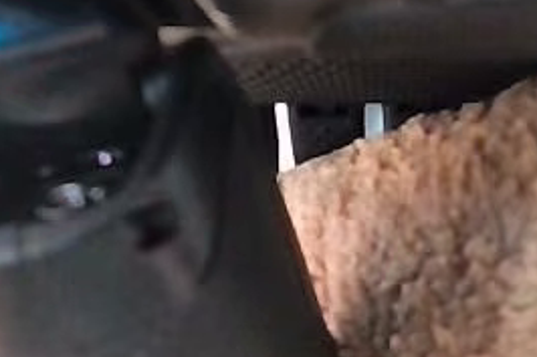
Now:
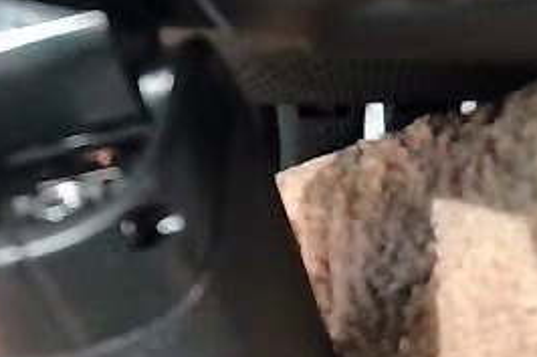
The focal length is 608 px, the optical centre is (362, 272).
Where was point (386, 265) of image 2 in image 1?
moved
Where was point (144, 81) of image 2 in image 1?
moved
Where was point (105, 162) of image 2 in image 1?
moved
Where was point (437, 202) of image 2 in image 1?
moved
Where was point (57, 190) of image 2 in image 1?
moved
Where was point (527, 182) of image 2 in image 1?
moved
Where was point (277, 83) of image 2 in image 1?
on the gripper
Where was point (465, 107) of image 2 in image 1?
moved
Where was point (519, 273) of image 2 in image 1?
moved
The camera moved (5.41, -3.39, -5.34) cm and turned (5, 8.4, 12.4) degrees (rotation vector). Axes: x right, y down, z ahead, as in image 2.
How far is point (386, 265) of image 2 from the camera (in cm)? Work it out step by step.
Same point in image 1: it moved, so can't triangulate
Depth by eye ≈ 7.3 cm
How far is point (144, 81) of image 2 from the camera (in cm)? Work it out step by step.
Same point in image 1: it moved, so can't triangulate
Depth by eye ≈ 4.9 cm
